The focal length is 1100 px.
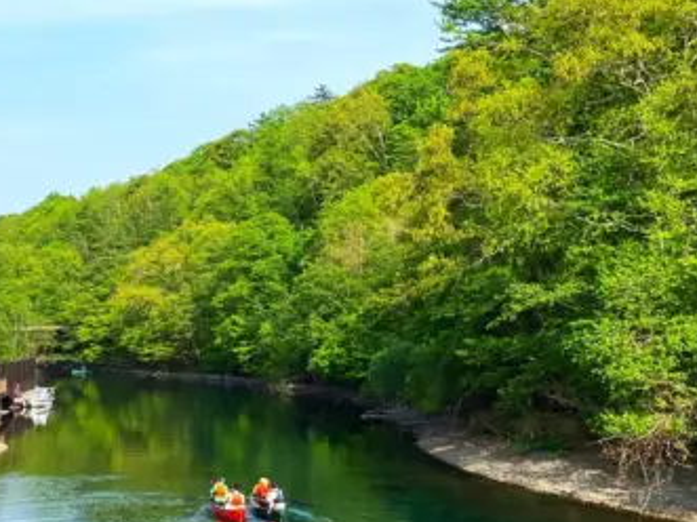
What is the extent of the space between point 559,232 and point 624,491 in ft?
35.8

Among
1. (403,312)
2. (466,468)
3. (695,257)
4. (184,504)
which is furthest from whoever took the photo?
(403,312)

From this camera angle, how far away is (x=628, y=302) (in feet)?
132

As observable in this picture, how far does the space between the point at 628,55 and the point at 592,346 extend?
1275 centimetres

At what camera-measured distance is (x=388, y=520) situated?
39.8m

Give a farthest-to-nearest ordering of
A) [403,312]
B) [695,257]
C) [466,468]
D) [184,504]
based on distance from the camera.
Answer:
[403,312] → [466,468] → [184,504] → [695,257]

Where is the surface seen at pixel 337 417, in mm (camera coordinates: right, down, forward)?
(-869, 10495, 75926)

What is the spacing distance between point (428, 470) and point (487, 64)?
2478 centimetres

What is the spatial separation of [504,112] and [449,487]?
58.7 ft

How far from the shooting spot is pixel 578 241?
1858 inches

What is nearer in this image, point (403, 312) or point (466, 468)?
point (466, 468)

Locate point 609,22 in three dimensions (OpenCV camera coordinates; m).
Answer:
(11.04, -10.27, 48.05)

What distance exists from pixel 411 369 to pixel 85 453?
18.9m

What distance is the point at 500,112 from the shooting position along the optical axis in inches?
2108

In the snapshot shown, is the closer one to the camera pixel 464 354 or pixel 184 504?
pixel 184 504

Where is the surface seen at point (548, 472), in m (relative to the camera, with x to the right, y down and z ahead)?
(8.18, 8.73, 48.26)

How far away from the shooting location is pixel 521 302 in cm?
4785

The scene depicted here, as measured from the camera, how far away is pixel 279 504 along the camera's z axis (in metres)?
39.1

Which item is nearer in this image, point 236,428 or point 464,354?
point 464,354

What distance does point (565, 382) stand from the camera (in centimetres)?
5029

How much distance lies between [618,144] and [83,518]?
81.1 ft

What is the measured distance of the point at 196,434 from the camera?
221ft

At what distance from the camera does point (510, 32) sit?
7044cm
